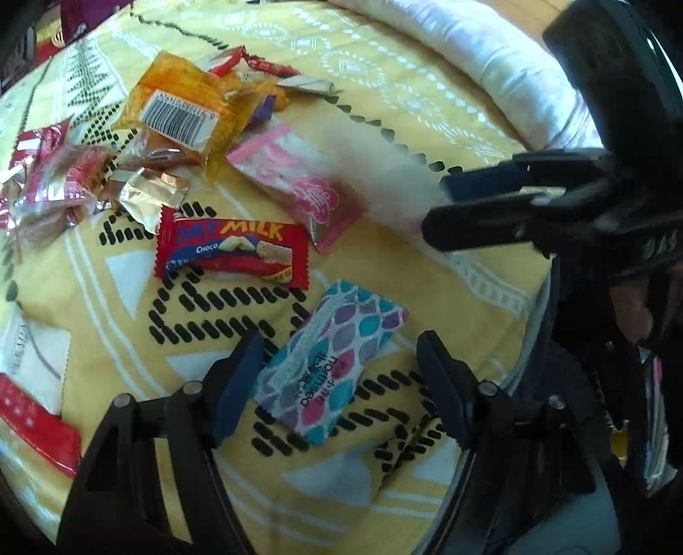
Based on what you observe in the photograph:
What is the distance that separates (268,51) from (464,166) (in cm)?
27.9

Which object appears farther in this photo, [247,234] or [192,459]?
[247,234]

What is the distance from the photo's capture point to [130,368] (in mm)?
84

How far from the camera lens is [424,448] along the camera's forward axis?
0.337ft

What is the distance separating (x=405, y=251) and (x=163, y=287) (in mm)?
124

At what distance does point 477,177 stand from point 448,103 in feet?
0.706

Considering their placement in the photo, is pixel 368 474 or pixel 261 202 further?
pixel 261 202

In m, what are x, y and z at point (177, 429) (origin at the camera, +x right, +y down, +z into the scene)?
(-0.045, 0.044, 0.053)

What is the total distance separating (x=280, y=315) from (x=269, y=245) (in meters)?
0.032

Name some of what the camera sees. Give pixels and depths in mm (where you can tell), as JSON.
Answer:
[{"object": "pink-and-white packet", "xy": [299, 188]}, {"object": "small gold foil wrapper", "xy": [150, 192]}, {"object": "teal-and-purple scale-pattern packet", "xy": [337, 363]}, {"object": "barcode sticker", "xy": [184, 115]}, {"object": "red-and-white sachet", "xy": [34, 397]}, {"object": "yellow patterned bedspread", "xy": [448, 265], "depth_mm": 138}]

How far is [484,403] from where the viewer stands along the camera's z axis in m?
0.066

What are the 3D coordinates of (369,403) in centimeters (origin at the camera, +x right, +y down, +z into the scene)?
(1.4, 5.8, 10.4)

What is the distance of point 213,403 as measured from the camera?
0.218ft

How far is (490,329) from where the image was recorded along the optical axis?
127 mm

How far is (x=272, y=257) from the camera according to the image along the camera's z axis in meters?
0.118

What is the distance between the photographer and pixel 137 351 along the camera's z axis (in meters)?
0.088

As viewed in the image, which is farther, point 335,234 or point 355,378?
point 335,234

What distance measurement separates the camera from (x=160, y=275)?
0.336 ft
